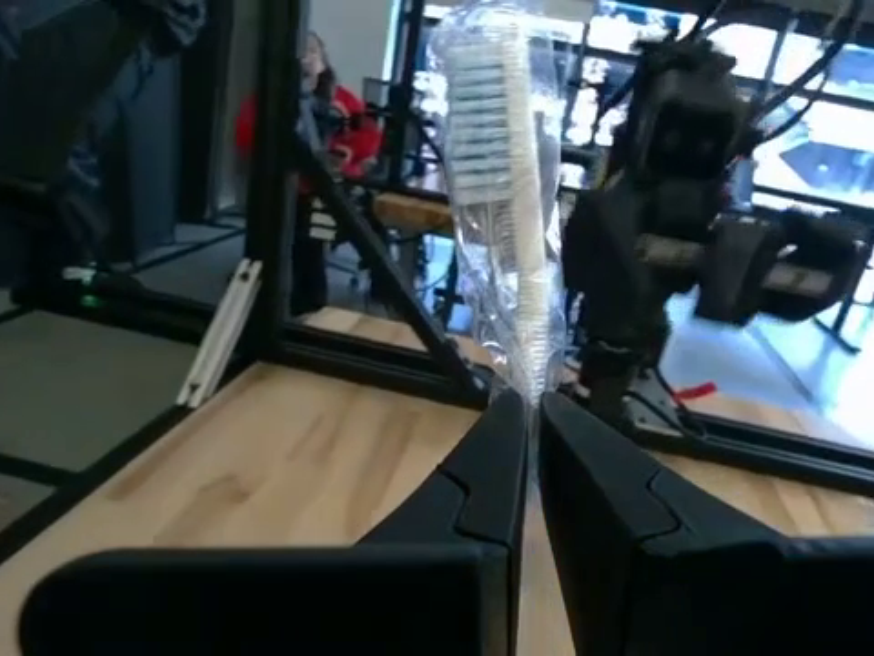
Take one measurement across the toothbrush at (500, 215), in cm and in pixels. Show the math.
True size ≈ 1.7 cm
Edges: (456, 220), (541, 211)
Size in pixels = sqrt((541 - 456)^2 + (220 - 211)^2) = 85 px
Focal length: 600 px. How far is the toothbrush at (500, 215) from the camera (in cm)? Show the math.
Depth = focal length * true size / size in pixels = 600 * 1.7 / 85 = 12.0 cm
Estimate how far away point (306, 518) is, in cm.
41.5
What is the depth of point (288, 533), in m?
0.399
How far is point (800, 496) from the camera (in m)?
0.556
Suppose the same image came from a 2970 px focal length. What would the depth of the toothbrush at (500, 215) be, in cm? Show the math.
Depth = focal length * true size / size in pixels = 2970 * 1.7 / 85 = 59.4 cm
